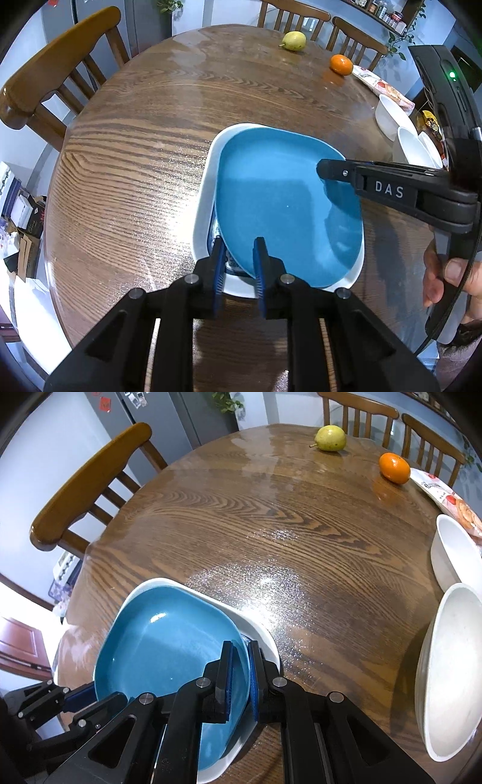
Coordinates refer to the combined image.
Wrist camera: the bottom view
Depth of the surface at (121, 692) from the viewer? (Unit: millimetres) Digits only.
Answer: 125
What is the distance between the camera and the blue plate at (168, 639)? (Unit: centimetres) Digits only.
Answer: 14.1
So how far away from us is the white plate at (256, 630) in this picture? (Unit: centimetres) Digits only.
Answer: 12.6
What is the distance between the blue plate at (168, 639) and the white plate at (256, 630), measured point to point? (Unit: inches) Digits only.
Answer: 2.8
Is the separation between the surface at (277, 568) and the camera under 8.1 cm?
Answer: No
